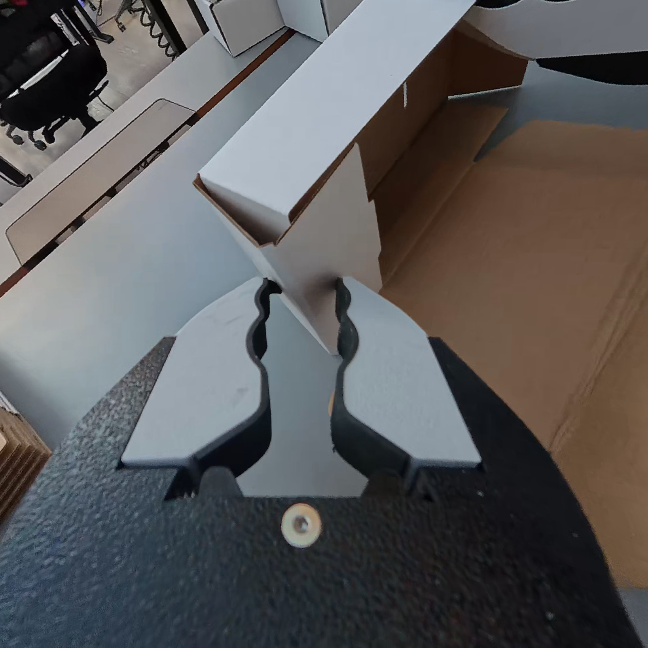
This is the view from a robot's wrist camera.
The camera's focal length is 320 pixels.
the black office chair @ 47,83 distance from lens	130.7 centimeters
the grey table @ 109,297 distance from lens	25.7 centimeters
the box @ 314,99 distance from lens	11.3 centimeters
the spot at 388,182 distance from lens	22.9 centimeters
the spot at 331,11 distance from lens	29.7 centimeters
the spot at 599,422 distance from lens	14.5 centimeters
